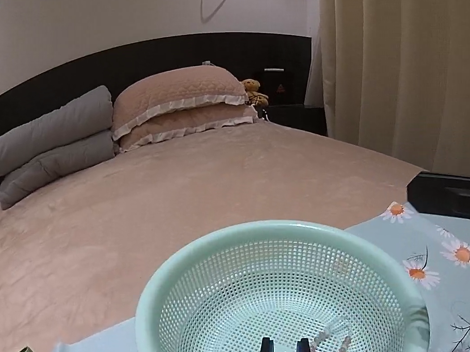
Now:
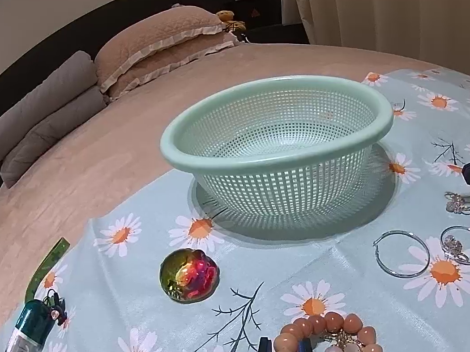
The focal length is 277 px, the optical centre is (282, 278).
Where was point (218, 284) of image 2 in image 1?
out of view
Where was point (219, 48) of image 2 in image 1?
[237, 122]
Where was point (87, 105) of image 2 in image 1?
[96, 150]
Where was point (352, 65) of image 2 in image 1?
[372, 181]
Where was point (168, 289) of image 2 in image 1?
out of view
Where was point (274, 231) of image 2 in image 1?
out of view
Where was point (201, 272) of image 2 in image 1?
out of view
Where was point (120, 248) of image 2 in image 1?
out of view
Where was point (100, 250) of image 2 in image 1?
out of view
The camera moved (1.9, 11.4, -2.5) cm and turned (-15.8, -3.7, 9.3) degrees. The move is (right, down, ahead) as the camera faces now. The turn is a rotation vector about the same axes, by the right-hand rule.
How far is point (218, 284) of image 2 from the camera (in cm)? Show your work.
In image 1: out of view, so can't triangulate
Depth by eye ≈ 20.8 cm
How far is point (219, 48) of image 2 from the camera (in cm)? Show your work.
In image 1: (237, 122)
Lens distortion: too large to triangulate
Depth by eye ≈ 94.5 cm
